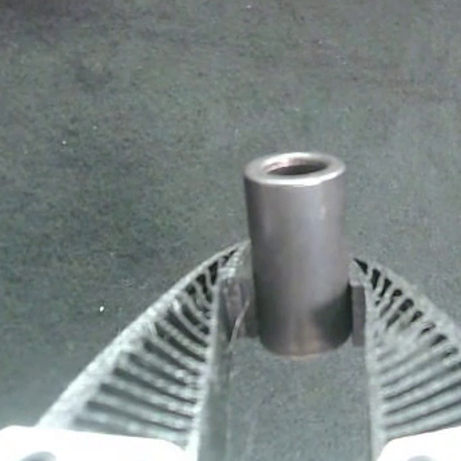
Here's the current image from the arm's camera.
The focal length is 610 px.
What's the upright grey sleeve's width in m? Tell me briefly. 0.018m wide.
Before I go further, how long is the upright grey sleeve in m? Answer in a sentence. It's 0.039m long.
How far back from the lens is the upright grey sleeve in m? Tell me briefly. Maybe 0.110m.
